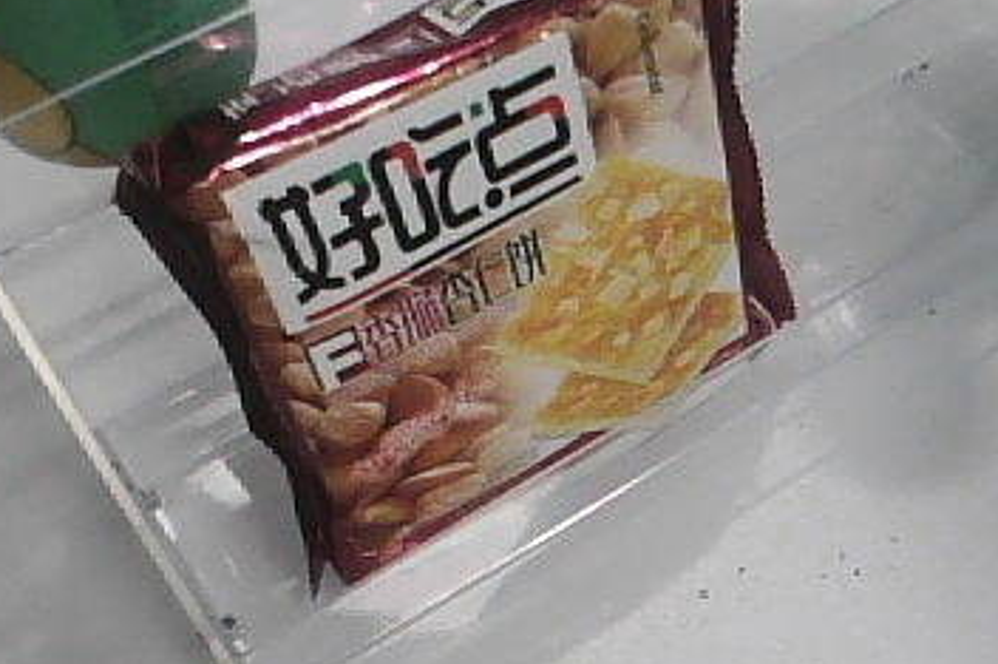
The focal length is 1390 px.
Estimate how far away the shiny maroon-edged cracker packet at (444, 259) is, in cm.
32.5
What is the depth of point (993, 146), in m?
0.43
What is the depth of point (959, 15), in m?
0.46
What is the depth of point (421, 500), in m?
0.34
